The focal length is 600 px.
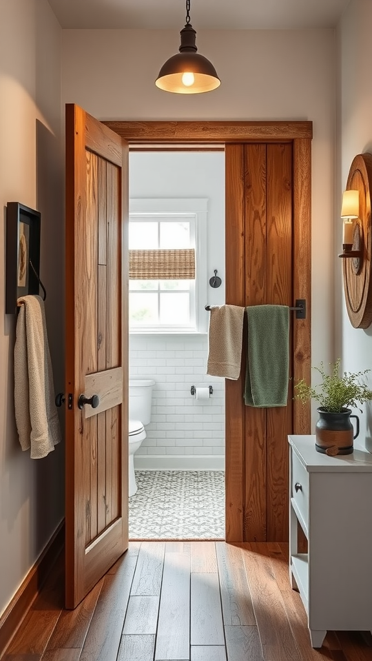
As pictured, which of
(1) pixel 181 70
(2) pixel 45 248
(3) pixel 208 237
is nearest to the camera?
(1) pixel 181 70

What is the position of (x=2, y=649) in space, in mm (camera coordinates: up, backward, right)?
(-1138, -2139, -655)

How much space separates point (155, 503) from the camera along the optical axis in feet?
12.9

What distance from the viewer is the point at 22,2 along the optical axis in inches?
96.8

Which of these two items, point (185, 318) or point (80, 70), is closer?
point (80, 70)

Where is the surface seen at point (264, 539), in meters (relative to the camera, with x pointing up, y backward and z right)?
(-1.13, -3.25, 0.42)

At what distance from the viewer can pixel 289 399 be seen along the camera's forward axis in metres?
3.23

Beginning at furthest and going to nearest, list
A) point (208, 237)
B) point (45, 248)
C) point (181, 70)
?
1. point (208, 237)
2. point (45, 248)
3. point (181, 70)

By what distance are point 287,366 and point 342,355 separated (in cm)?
29

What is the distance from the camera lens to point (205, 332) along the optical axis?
14.9ft

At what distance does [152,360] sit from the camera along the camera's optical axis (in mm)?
4594

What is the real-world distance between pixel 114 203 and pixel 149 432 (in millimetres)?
2135

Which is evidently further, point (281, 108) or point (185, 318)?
point (185, 318)

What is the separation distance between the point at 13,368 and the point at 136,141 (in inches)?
58.2

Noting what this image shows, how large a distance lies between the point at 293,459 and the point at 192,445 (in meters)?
2.04

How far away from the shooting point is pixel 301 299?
316 cm

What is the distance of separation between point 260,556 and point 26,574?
1.18 meters

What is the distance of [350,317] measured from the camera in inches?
108

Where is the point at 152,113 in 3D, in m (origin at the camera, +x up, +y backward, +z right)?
(1.14, -3.15, -0.17)

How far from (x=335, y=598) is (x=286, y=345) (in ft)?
4.30

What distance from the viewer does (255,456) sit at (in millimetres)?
3256

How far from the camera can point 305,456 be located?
2324mm

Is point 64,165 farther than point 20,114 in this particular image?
Yes
